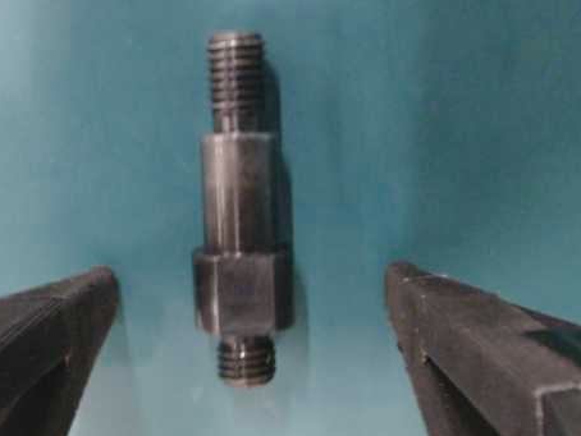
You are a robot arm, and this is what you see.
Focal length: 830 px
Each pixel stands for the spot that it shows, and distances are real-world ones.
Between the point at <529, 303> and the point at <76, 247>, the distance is 9 centimetres.
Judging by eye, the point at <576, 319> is 18 centimetres from the camera.
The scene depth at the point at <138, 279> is 16 centimetres.
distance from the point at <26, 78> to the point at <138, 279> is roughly 4 centimetres
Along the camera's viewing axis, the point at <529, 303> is 17 centimetres out.
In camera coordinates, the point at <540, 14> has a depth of 16 centimetres.
